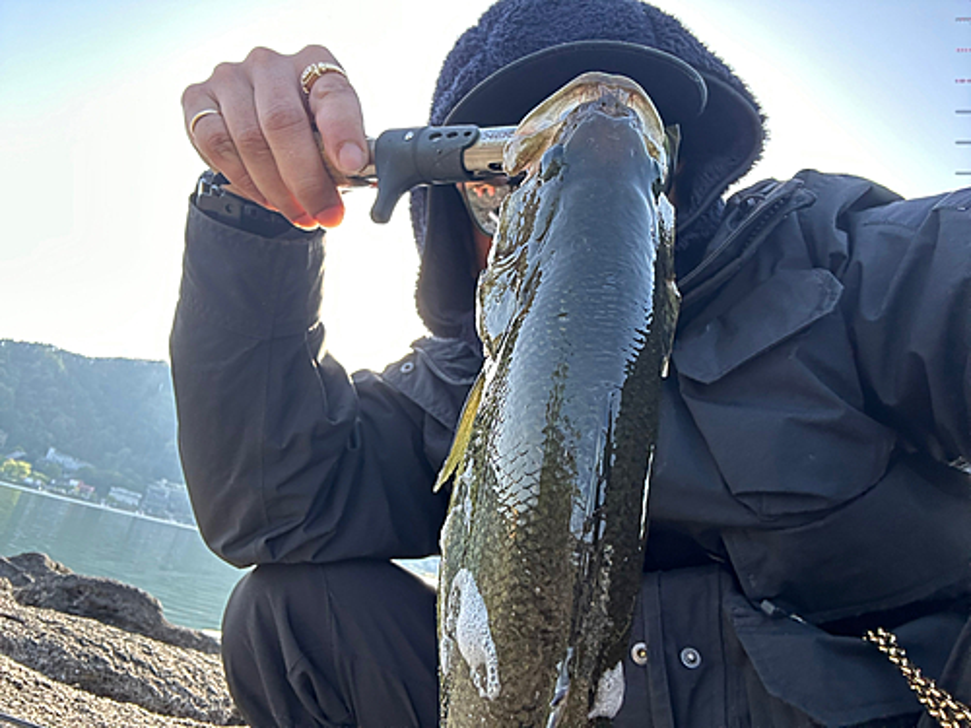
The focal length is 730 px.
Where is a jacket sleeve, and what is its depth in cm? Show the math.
Pixel: (292, 414)
Edges: (191, 212), (366, 554)
Size in pixels = √((366 - 191)² + (554 - 212)²) = 384 px
Real size ≈ 28.1 cm
Depth = focal length · real size / size in pixels = 730 · 28.1 / 384 = 53.4 cm
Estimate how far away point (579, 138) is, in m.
0.28
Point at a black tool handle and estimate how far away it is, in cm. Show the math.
Pixel: (418, 162)
Edges: (371, 208), (476, 127)
Size in pixels = √((476 - 371)² + (208 - 127)²) = 133 px
Real size ≈ 7.2 cm
Depth = focal length · real size / size in pixels = 730 · 7.2 / 133 = 39.5 cm
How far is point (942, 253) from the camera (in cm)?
40.3
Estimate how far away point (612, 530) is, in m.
0.23
